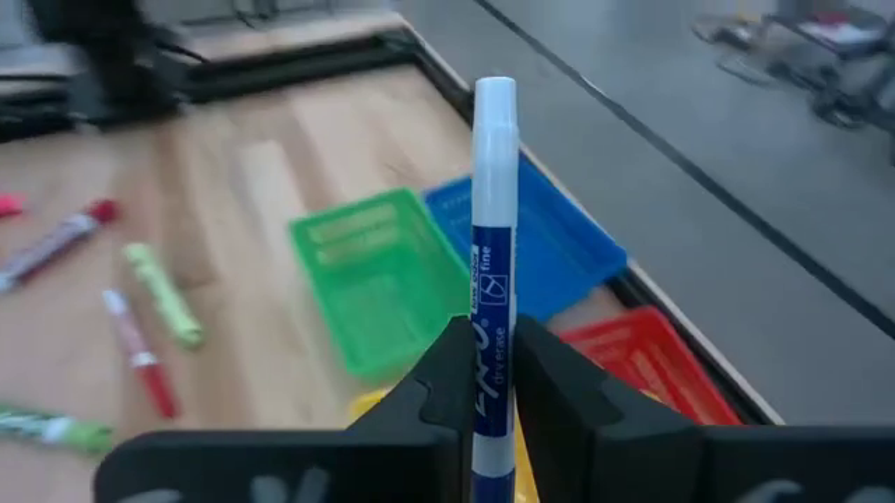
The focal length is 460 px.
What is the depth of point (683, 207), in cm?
176.2
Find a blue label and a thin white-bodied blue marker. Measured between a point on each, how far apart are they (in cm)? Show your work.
Blue label: pixel (492, 238), depth ≈ 9.4 cm
Thin white-bodied blue marker: pixel (495, 130), depth ≈ 9.2 cm
Gap in the image plane ≈ 2.2 cm
Depth gap = 9.4 − 9.2 = 0.2 cm
Total distance = √(gap in the image plane² + depth gap²) = √(2.2² + 0.2²) = 2.2 cm
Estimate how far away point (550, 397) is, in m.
0.075
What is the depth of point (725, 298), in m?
1.480
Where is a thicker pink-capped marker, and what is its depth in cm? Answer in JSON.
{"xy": [81, 224], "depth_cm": 41.3}
